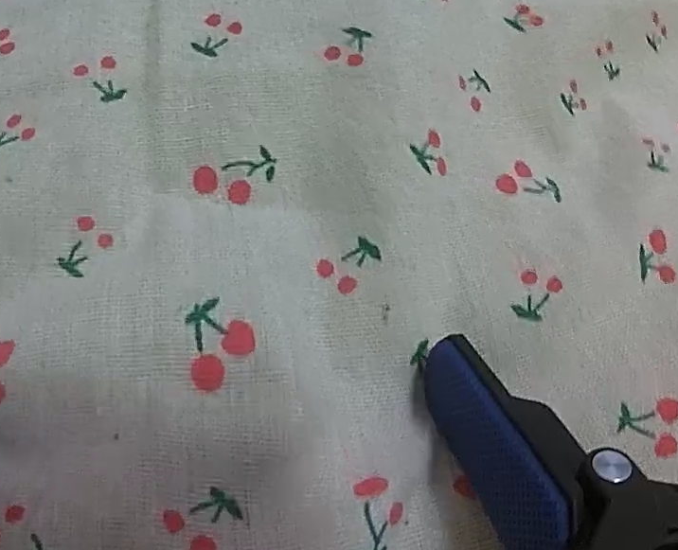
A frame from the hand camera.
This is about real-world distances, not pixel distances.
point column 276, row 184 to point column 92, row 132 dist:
4.3 cm.
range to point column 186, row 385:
9.8 cm.
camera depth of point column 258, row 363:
10.3 cm.
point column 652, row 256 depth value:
13.0 cm.
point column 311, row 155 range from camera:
12.6 cm.
